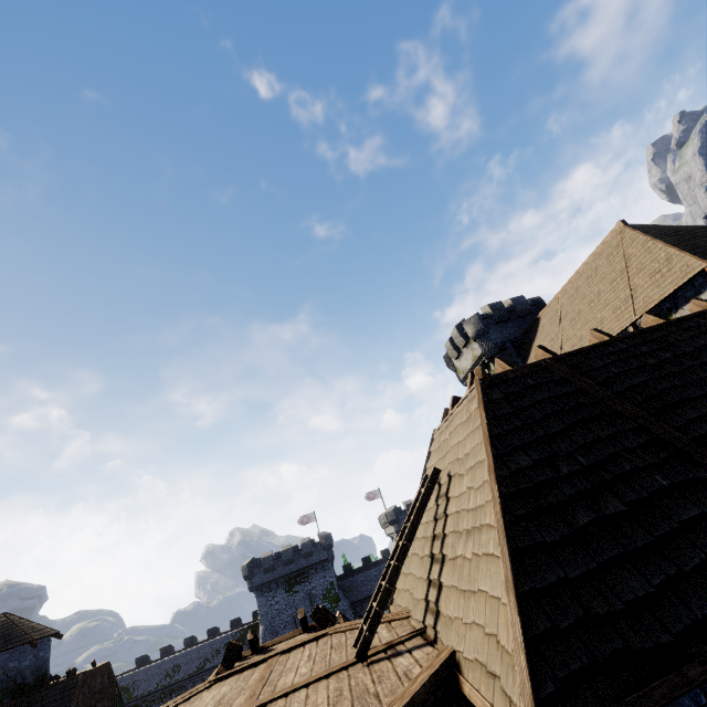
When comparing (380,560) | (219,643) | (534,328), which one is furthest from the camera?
(380,560)

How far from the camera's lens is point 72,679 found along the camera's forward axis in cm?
2159

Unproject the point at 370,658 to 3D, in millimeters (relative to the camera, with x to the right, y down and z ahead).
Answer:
(249, 4442, 5141)

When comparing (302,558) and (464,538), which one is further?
(302,558)

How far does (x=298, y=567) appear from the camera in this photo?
148 feet

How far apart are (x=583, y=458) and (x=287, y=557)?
49000 mm

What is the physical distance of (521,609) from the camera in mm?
3031

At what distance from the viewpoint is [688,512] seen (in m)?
3.56

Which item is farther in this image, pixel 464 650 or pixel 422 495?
pixel 422 495

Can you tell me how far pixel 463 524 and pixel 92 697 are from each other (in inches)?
1235

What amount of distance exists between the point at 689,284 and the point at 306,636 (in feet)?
60.2

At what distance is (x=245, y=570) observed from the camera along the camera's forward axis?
44.4 m

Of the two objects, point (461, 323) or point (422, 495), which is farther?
point (461, 323)

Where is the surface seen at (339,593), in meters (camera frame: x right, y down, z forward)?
(-1.75, 30.48, 44.84)

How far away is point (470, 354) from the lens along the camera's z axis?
3116 centimetres

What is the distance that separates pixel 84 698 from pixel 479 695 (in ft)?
102

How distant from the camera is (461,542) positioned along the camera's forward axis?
15.7 ft

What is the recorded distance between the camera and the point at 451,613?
446cm

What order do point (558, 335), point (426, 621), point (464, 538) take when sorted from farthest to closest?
1. point (558, 335)
2. point (426, 621)
3. point (464, 538)

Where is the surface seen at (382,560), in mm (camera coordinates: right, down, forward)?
(4291, 30359, 51812)

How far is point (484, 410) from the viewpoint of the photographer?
5203mm

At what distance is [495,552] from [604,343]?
15.3 feet

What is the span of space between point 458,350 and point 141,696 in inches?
2095
